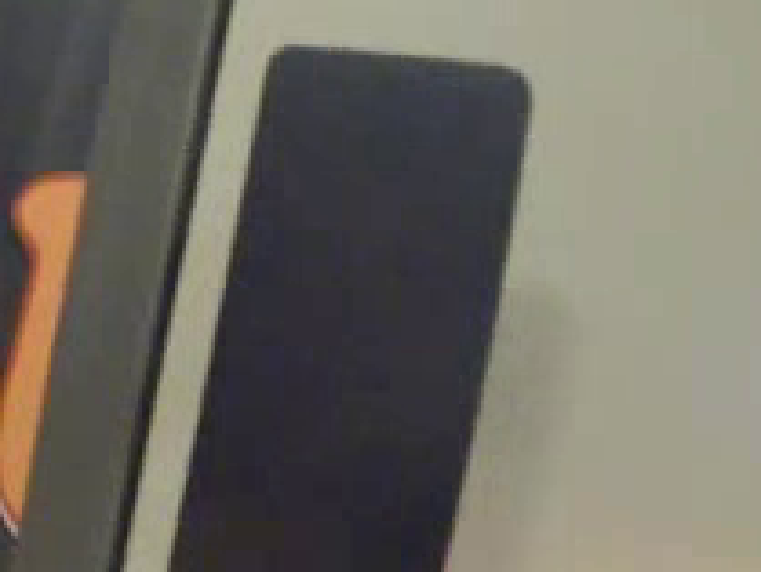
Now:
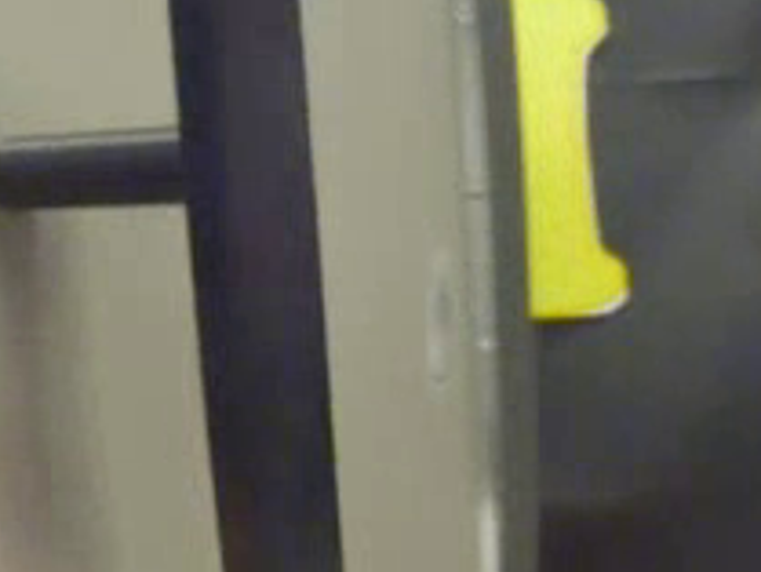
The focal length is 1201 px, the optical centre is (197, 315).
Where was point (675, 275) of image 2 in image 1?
out of view
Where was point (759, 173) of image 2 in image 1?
out of view
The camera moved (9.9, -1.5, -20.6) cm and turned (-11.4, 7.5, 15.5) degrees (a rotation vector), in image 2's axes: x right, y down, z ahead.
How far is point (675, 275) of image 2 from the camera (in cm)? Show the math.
In image 1: out of view, so can't triangulate
Depth by eye ≈ 81.2 cm
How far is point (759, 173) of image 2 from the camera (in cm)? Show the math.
In image 1: out of view, so can't triangulate
Depth by eye ≈ 77.5 cm
